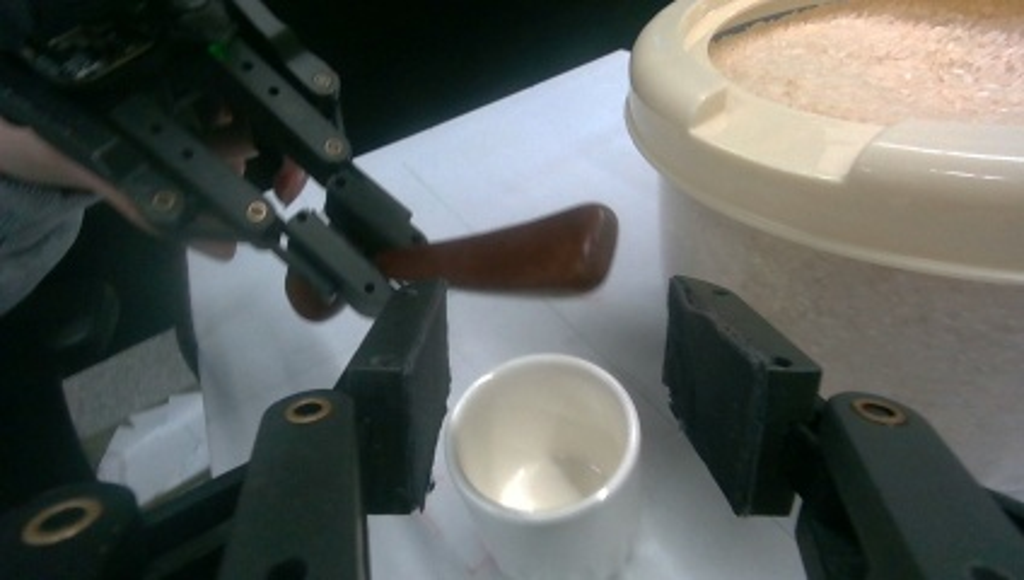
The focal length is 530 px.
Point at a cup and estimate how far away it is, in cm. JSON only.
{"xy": [542, 431], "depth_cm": 21.3}
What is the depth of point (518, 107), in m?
0.54
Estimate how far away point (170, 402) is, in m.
1.15
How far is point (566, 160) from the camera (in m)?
0.45
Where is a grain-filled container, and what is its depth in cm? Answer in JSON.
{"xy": [836, 163], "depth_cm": 11.4}
